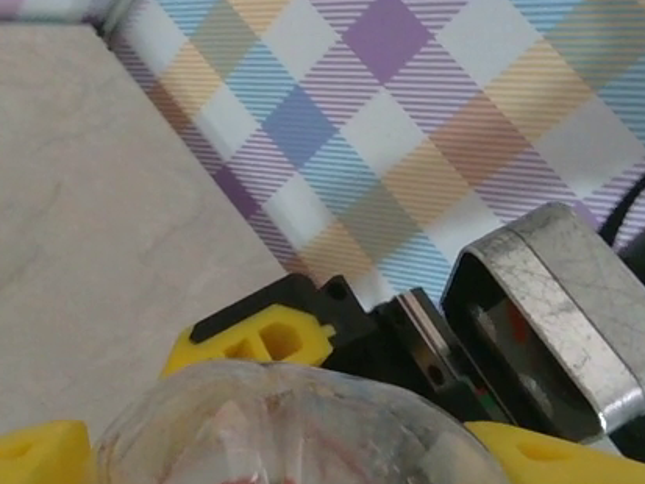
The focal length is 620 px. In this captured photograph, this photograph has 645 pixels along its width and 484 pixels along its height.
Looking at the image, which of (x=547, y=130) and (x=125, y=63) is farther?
(x=125, y=63)

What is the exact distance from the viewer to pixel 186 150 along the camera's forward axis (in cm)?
85.9

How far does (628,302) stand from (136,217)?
0.643 m

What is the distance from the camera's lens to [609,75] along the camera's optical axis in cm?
69.6

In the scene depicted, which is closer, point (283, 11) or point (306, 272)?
point (283, 11)

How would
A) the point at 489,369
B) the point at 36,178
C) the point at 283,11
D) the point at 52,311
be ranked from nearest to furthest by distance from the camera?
1. the point at 489,369
2. the point at 52,311
3. the point at 36,178
4. the point at 283,11

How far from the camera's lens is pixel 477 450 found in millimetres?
83

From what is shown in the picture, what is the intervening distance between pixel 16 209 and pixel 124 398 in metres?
0.220

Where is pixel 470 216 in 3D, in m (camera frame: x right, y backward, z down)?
(0.188, -0.802, -0.034)

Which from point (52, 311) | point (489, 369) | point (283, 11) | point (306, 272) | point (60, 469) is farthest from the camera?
point (306, 272)

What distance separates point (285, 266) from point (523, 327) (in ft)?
2.656

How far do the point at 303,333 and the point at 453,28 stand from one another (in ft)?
2.172

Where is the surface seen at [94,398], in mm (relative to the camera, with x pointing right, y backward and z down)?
(-203, -535, 140)

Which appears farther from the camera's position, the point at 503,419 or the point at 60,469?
the point at 503,419

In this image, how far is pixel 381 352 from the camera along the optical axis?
195mm

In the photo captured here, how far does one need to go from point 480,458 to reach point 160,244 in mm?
661

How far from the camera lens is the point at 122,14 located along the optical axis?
914 mm

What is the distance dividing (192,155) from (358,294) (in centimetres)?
31.2

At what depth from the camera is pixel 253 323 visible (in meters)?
0.173

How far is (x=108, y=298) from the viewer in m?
0.610

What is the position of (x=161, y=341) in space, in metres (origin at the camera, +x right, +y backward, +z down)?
(-0.167, -0.627, 0.103)

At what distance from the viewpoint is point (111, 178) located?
2.352 feet

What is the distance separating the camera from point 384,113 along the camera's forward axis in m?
0.810
